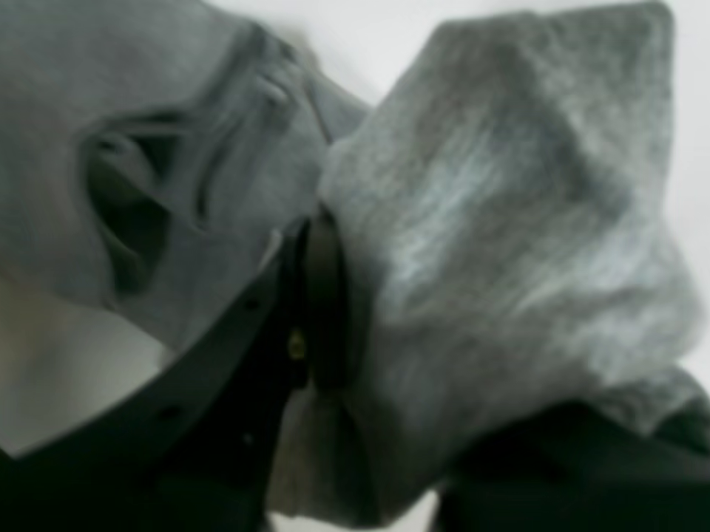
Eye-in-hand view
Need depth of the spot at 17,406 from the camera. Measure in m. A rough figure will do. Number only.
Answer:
0.24
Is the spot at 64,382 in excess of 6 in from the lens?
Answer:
yep
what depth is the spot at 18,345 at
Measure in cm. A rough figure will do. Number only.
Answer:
24
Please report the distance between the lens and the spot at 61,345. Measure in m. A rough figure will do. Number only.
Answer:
0.24
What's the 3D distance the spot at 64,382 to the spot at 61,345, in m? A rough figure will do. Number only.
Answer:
0.02
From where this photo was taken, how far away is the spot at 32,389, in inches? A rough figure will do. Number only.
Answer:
10
